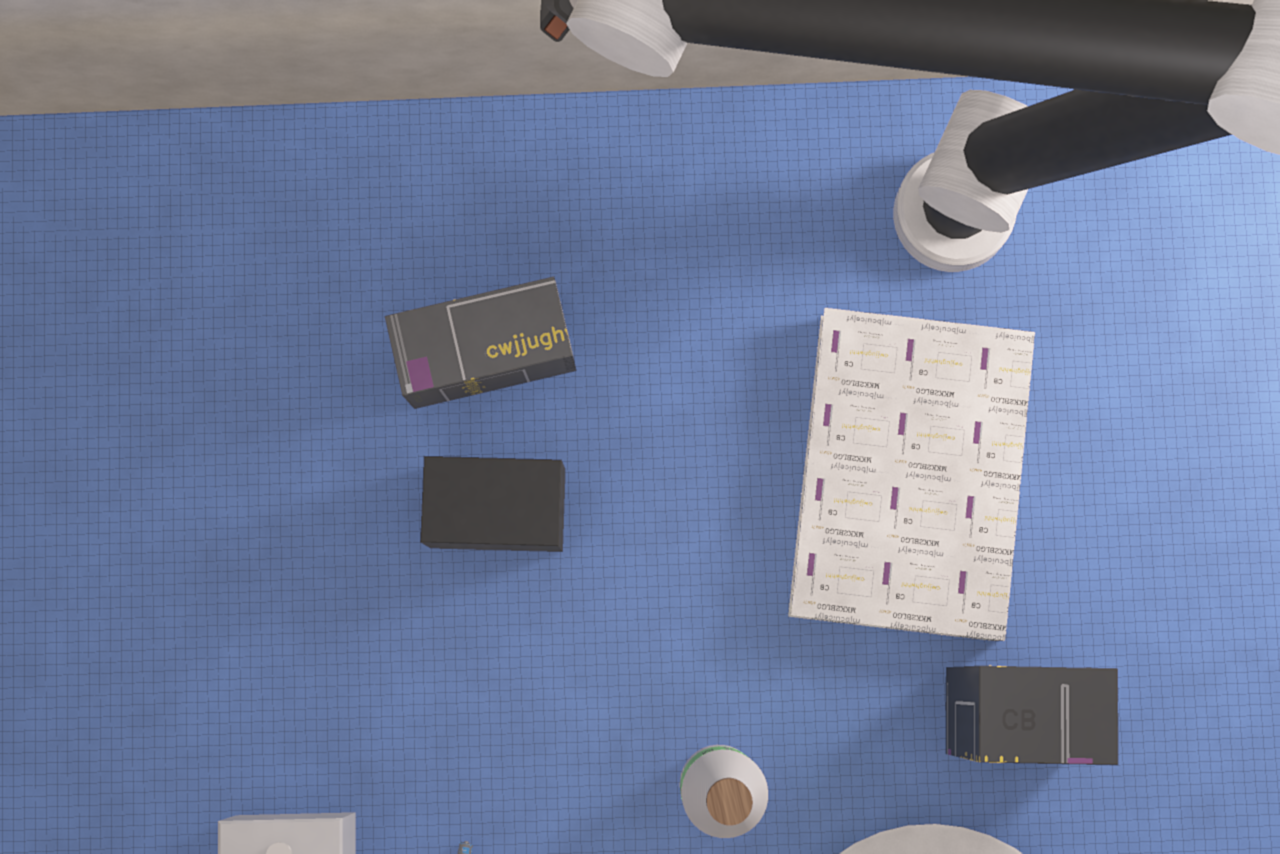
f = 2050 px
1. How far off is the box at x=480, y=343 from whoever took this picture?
About 1.53 metres from the camera.
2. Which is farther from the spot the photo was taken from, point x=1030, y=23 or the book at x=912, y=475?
The more distant is the book at x=912, y=475.
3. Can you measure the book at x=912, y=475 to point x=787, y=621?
~0.15 metres
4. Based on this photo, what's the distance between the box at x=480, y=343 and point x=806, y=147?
I'd say 0.31 metres.
